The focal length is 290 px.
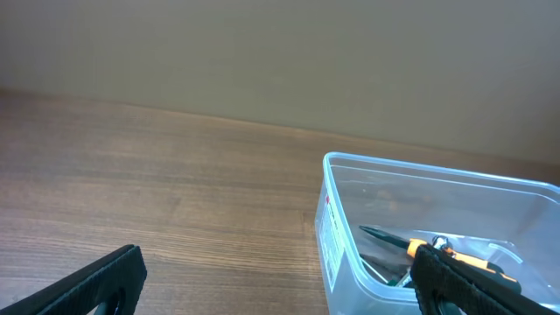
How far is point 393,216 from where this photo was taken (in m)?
0.376

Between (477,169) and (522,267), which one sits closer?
(522,267)

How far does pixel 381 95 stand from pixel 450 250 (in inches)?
14.70

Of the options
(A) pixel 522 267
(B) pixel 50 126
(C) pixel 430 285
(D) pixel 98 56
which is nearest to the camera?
(C) pixel 430 285

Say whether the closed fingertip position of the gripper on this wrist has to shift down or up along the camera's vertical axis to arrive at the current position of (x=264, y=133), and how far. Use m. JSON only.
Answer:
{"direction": "up", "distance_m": 0.085}

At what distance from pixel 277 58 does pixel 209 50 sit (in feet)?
0.430

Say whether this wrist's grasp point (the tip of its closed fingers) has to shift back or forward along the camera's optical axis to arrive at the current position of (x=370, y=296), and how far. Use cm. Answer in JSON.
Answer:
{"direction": "forward", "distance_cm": 9.2}

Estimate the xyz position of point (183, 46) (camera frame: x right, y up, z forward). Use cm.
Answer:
(-18.6, 21.2, 53.7)

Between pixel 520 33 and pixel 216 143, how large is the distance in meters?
0.608

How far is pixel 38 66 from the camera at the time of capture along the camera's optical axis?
0.550 m

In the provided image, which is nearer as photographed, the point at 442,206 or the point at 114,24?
the point at 442,206

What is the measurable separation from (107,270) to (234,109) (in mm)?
549

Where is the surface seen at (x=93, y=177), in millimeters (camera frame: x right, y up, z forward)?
(-249, -25, 373)

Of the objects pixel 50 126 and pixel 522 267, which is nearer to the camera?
pixel 522 267

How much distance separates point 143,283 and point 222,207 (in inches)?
10.73

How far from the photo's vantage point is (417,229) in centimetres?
38.7

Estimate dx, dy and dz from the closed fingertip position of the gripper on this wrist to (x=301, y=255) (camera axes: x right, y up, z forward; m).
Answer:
(0.024, -0.076, 0.224)

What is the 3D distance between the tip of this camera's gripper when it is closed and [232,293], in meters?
0.199

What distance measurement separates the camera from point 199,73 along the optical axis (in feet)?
1.853

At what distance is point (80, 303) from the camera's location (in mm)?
67

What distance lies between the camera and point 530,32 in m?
0.534

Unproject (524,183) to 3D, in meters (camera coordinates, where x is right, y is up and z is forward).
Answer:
(0.305, -0.031, 0.352)

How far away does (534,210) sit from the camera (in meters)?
0.364

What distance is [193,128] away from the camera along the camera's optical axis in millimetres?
545

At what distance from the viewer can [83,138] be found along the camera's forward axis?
448mm

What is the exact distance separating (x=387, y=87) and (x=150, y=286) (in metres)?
0.541

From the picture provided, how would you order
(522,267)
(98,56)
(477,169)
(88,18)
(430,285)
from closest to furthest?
(430,285), (522,267), (88,18), (98,56), (477,169)
